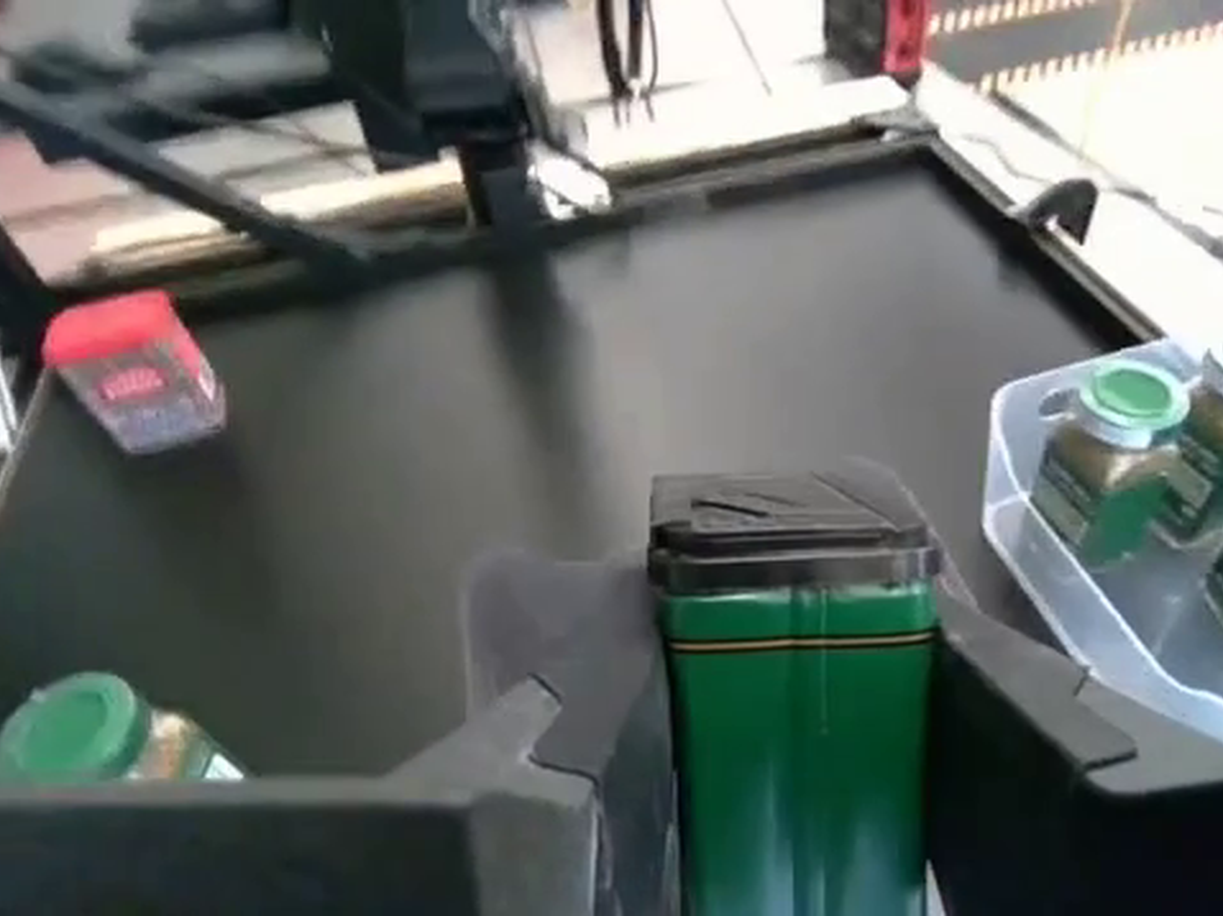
<question>Set the gripper width for the red square-topped spice container: how wide is it? (in mm) No need to be exact.</question>
<answer>75 millimetres, roughly.</answer>
<question>What's the camera's distance to the red square-topped spice container? (in mm) No need to be exact.</question>
<answer>Roughly 499 millimetres from the viewpoint.</answer>
